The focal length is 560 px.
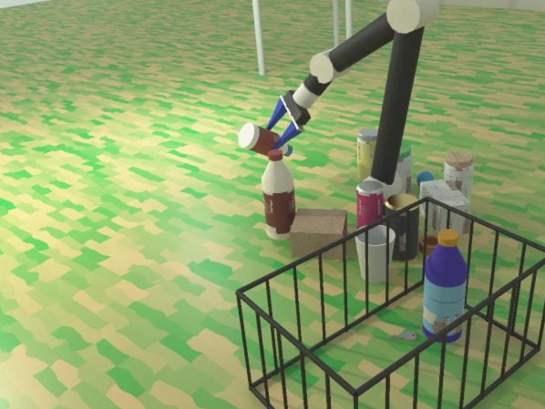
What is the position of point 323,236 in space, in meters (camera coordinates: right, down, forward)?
(0.100, 0.063, 1.101)

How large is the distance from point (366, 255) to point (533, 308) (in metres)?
0.314

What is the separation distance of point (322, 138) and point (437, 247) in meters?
0.901

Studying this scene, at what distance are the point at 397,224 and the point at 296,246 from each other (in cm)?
20.9

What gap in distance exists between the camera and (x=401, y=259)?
108.3 cm

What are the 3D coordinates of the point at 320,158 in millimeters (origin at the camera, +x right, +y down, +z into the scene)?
(134, -128, 1558)

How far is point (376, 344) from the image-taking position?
0.900 m

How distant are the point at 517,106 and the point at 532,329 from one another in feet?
3.690

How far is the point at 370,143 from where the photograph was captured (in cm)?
134.4

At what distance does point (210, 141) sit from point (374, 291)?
887mm

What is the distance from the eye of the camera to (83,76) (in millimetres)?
2573

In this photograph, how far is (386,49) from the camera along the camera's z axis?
2.611 meters

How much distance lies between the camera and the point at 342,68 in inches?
46.96

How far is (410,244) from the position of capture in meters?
1.069

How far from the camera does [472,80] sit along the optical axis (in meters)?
2.087

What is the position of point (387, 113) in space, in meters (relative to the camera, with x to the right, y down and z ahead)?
(0.222, -0.175, 1.060)

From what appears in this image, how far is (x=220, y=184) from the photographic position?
1467mm

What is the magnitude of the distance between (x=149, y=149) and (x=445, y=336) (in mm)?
1251
